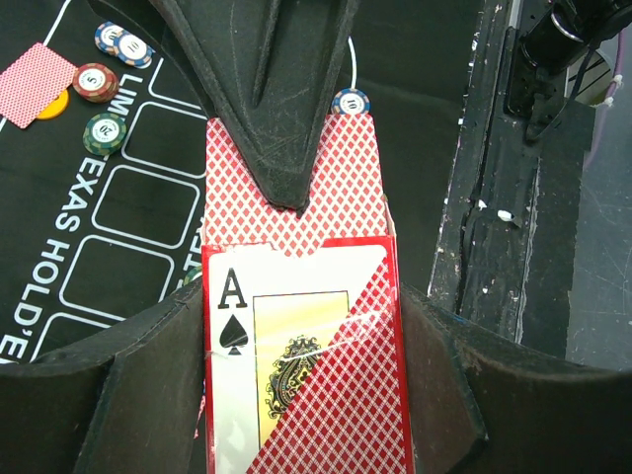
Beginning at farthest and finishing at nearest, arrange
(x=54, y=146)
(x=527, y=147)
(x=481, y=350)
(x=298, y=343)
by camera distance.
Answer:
(x=527, y=147), (x=54, y=146), (x=298, y=343), (x=481, y=350)

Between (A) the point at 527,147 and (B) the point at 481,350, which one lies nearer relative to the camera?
(B) the point at 481,350

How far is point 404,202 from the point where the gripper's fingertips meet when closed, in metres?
0.30

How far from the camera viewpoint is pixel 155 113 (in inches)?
16.53

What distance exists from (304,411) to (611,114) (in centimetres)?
57.4

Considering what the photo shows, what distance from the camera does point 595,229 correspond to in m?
0.44

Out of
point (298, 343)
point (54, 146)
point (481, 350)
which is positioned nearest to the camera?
point (481, 350)

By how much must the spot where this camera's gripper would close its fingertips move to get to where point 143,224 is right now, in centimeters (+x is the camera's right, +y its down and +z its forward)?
(-16.5, -3.4, 24.0)

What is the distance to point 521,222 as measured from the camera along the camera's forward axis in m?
0.43

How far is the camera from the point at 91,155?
0.40m

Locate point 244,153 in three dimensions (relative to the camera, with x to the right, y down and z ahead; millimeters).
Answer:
(-21, -28, 126)

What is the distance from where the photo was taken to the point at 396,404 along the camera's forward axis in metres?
0.03

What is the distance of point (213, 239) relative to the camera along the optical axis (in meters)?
0.13

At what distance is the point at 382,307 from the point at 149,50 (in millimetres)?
436

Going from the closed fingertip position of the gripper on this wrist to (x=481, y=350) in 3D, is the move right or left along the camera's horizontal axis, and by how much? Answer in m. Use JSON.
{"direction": "right", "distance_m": 0.037}

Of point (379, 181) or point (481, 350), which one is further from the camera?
point (379, 181)

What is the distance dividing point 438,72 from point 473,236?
0.21 m

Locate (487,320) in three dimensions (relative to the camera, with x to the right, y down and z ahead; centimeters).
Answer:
(18.7, 8.4, 40.3)

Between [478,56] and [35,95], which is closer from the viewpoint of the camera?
[35,95]

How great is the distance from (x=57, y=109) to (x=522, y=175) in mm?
525

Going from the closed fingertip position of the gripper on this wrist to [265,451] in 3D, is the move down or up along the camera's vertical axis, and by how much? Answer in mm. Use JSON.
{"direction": "down", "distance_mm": 25}

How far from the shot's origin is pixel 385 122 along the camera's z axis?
44.6 cm

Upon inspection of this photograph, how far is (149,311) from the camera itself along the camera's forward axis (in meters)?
0.11

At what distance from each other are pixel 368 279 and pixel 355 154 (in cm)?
4.5

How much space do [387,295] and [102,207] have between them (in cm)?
35.6

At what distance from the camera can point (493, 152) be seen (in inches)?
17.93

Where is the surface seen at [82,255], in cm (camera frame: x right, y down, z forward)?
(-22.2, 1.5, 37.6)
